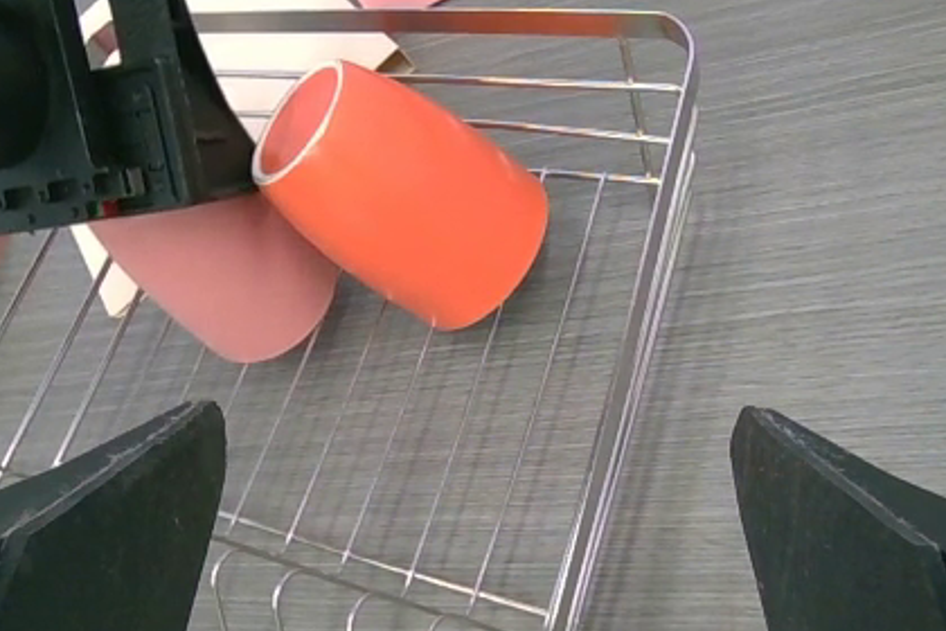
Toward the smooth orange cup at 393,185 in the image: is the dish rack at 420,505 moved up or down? Up
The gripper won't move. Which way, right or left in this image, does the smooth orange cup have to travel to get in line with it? Right
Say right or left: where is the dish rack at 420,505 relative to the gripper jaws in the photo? Left
